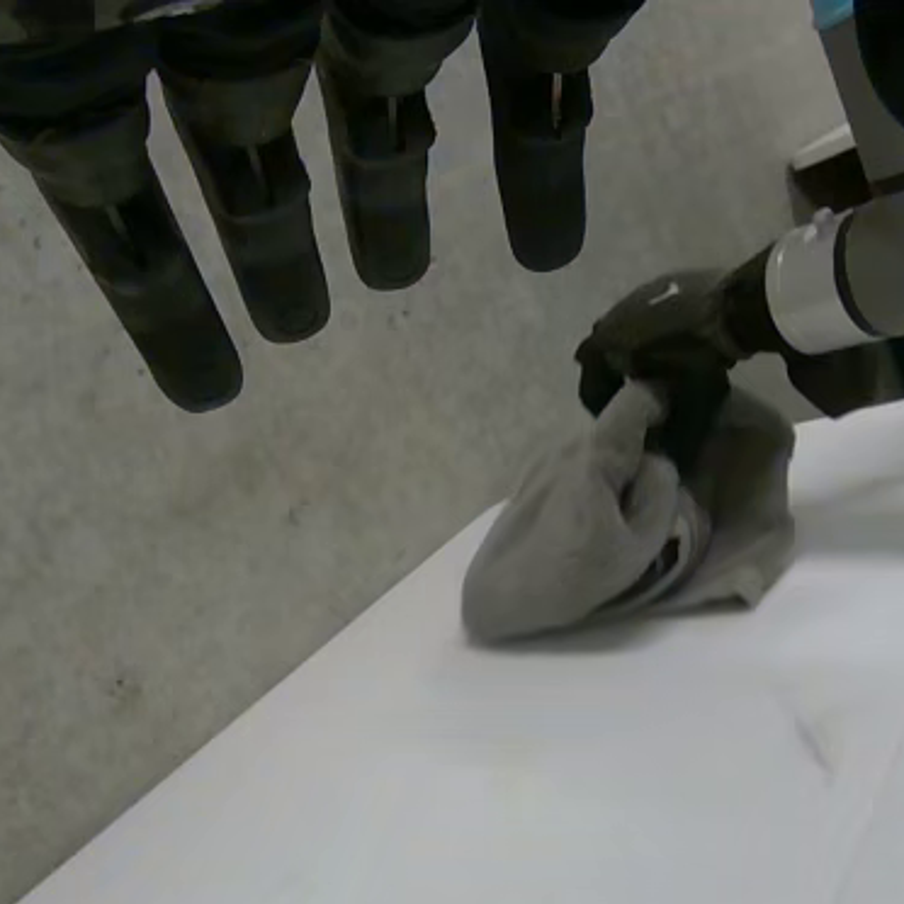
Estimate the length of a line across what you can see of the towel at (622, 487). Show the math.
Physical span: about 12.3 cm
Edges: (610, 405), (640, 611)
Apparent span = sqrt((640 - 610)^2 + (611 - 405)^2) = 208 px
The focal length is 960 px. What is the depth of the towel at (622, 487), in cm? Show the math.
Depth = focal length * physical span / apparent span = 960 * 12.3 / 208 = 56.8 cm
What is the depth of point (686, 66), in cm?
139.0
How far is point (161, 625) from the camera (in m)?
0.717
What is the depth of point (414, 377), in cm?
93.3
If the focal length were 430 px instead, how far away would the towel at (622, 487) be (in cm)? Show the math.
Depth = focal length * physical span / apparent span = 430 * 12.3 / 208 = 25.4 cm
